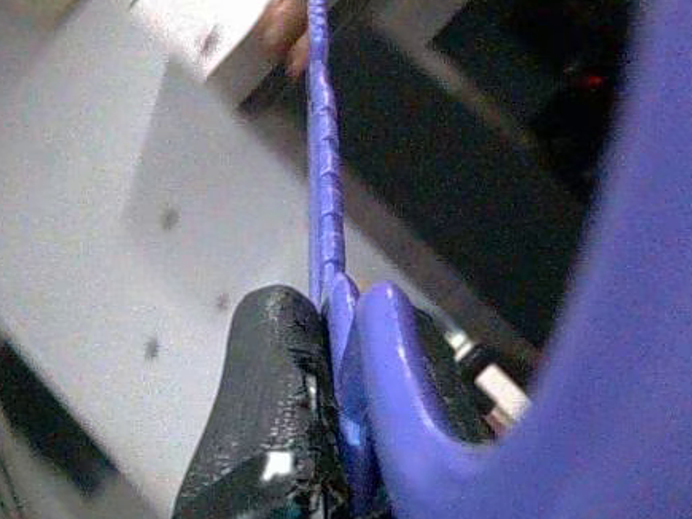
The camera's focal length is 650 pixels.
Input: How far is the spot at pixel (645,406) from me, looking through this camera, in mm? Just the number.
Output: 70
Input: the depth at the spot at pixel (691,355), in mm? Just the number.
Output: 70
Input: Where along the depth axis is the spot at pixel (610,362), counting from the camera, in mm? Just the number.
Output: 71
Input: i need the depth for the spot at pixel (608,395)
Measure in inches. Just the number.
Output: 2.8
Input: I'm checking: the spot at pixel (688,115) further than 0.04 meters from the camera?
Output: yes
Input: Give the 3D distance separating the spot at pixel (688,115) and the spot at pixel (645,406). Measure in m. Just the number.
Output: 0.031
